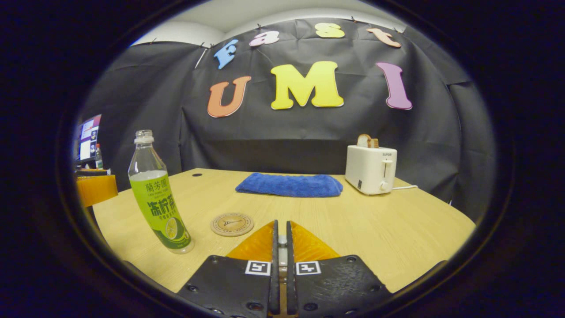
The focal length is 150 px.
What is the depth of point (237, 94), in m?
0.76
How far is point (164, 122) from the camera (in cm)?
76.2
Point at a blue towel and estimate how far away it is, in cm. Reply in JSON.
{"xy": [318, 186], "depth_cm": 49.0}
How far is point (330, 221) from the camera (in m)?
0.28
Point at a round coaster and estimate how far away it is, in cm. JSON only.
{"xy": [232, 224], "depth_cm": 26.7}
